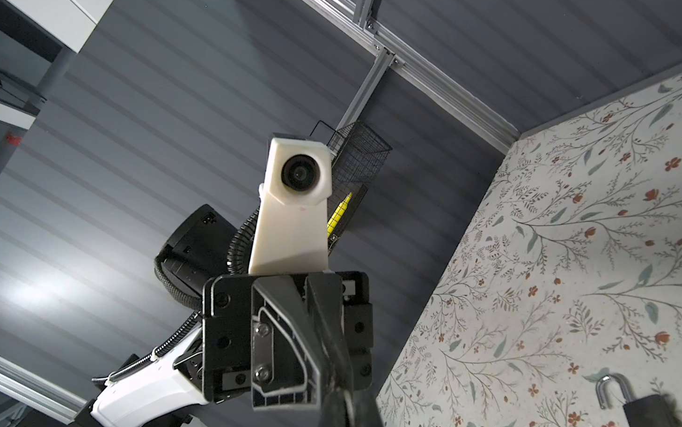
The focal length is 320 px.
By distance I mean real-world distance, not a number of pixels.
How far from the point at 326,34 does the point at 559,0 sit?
1.586 feet

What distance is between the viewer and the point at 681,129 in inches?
14.62

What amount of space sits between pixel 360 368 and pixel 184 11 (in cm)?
84.9

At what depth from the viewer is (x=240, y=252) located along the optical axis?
8.70 inches

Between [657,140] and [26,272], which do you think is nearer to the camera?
[657,140]

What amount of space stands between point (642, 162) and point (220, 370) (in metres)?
0.53

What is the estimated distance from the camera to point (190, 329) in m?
0.31

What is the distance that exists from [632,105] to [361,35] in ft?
1.83

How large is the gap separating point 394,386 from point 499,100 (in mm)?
655

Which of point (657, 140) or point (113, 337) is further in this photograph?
point (113, 337)

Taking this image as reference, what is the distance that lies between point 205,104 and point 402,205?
0.51 metres

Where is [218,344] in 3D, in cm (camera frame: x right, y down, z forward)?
(-6.7, 6.7, 17.3)

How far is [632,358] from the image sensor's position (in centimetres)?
28.6

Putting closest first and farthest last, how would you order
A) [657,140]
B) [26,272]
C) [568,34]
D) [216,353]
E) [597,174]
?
[216,353] < [657,140] < [597,174] < [568,34] < [26,272]

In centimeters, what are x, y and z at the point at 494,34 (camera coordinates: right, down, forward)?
(29.2, -31.6, 60.4)

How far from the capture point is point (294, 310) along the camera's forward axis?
0.14 metres

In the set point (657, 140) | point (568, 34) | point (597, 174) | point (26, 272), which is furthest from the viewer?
point (26, 272)

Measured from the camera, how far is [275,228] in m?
0.19

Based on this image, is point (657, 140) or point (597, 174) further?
point (597, 174)

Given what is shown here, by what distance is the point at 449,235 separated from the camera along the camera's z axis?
31.35 inches

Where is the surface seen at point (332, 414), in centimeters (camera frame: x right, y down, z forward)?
(-0.2, 5.0, 8.1)

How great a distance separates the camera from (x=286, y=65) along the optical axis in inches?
30.31

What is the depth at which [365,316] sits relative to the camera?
7.81 inches
